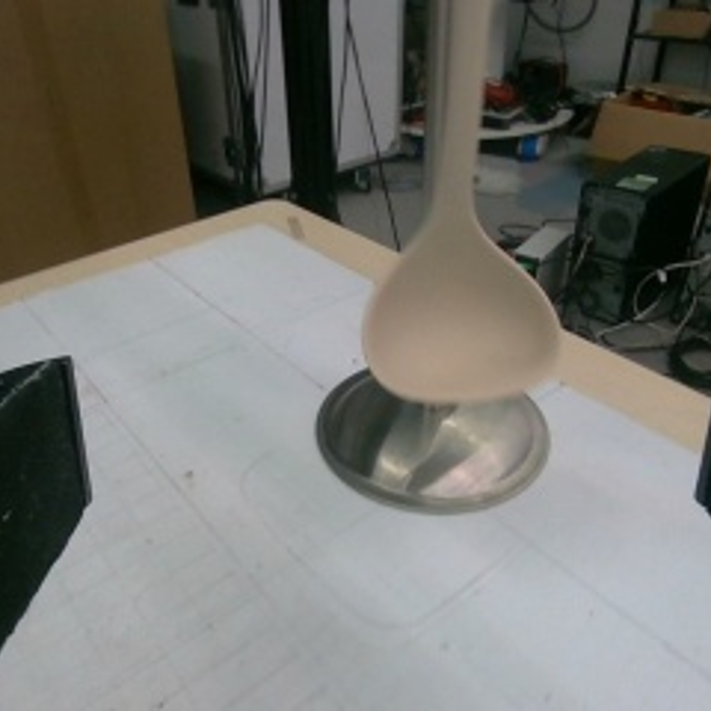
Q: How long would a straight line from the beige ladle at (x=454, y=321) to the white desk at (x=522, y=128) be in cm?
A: 284.2
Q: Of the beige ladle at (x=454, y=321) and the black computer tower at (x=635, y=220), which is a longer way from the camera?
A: black computer tower
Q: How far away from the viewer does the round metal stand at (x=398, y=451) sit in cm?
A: 39.3
